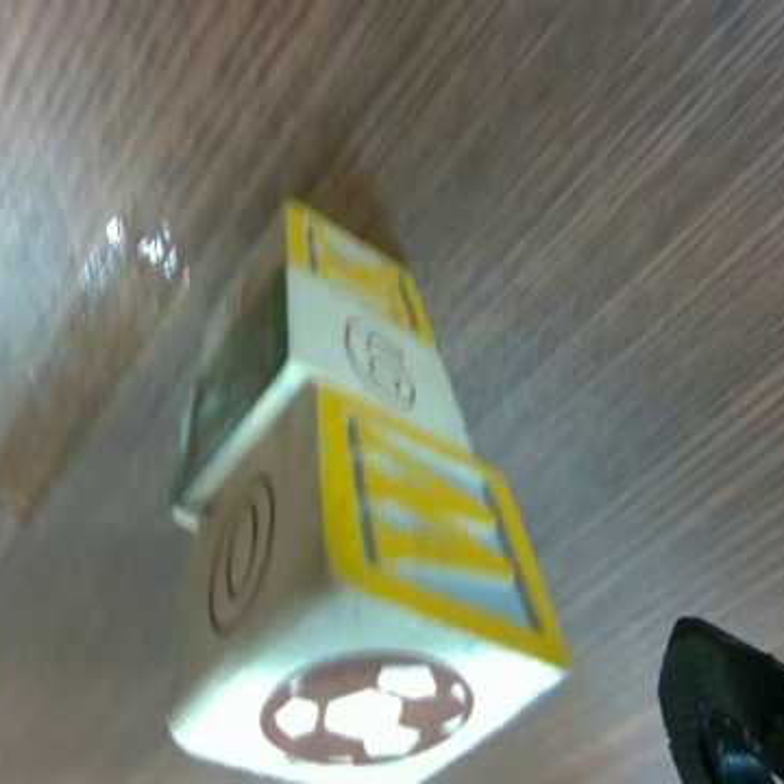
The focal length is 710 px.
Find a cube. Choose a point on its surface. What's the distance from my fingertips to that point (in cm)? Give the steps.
Where the fingertips would meet: pixel (320, 649), depth ≈ 9.5 cm
Cube: pixel (369, 650), depth ≈ 6.4 cm
Ahead = object depth - fingertip depth = 6.4 - 9.5 = -3.1 cm
Right of the fingertips ≈ 0.4 cm
Down from the fingertips ≈ -1.1 cm
Total distance = √(ahead² + right² + down²) = √((-3.1)² + 0.4² + (-1.1)²) = 3.3 cm
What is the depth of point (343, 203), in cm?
13.3
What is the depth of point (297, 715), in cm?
6.9
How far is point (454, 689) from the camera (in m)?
0.068
